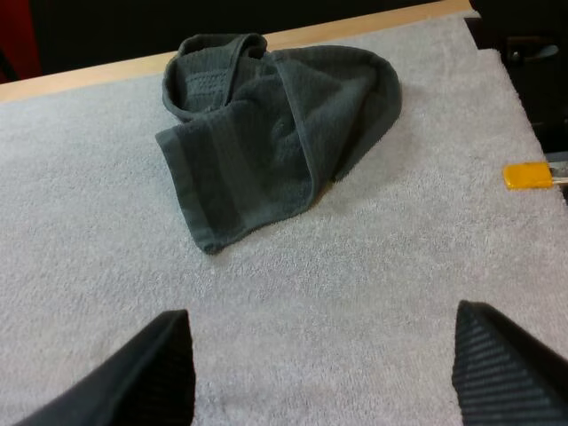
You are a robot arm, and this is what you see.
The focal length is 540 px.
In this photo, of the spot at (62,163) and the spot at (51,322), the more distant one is the spot at (62,163).
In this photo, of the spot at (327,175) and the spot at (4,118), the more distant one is the spot at (4,118).
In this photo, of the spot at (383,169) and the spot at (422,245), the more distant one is the spot at (383,169).
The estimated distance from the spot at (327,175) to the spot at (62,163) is 32.0 cm.
